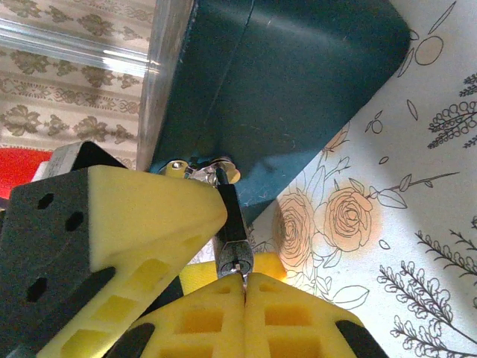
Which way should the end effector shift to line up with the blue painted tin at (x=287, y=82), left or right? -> Going by the photo, right.
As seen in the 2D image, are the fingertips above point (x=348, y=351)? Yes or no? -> Yes.
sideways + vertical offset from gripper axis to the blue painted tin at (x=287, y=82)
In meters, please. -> It's 0.015 meters right and 0.060 meters up.
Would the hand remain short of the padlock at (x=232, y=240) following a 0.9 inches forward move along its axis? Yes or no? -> no
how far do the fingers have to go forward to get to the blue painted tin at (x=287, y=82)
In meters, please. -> Roughly 0.033 meters.
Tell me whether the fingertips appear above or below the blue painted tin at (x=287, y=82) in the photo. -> The fingertips appear below the blue painted tin at (x=287, y=82) in the photo.
